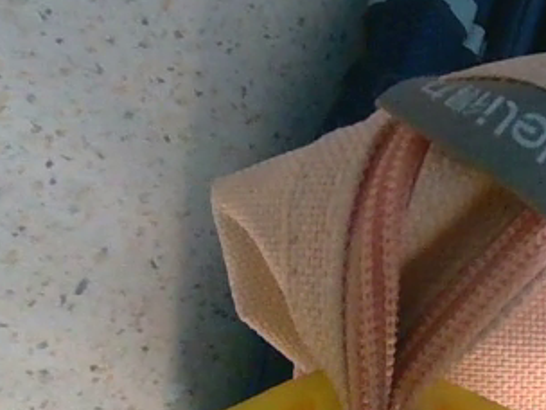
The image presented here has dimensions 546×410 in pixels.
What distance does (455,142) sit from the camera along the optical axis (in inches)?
2.67

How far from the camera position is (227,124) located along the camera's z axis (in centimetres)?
25.4

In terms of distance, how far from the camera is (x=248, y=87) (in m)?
0.26

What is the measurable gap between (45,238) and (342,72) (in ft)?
0.45

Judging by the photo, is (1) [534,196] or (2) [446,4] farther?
(2) [446,4]

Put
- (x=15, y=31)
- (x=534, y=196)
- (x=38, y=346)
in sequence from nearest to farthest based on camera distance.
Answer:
(x=534, y=196)
(x=15, y=31)
(x=38, y=346)

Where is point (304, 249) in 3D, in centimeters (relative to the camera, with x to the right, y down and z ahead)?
(0.3, 0.4, 7.3)

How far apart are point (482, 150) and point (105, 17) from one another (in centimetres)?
16.7

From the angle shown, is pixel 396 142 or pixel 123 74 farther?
pixel 123 74

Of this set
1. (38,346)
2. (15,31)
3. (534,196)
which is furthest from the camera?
(38,346)

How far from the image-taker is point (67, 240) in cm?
22.1

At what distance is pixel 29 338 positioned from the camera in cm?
22.0

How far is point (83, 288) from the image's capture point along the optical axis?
0.750 feet

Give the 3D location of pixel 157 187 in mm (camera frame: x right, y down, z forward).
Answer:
(-38, -6, 239)

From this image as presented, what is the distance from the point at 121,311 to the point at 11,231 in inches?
1.98

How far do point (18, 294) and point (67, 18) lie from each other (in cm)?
8.0

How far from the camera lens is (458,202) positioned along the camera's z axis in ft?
0.23

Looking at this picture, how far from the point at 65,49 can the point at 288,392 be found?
14.9 cm

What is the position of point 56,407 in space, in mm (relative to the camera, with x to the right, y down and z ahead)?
(-67, 63, 233)

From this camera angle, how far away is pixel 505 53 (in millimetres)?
259

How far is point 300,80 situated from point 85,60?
9.3 cm

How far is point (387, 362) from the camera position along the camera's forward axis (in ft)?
0.22
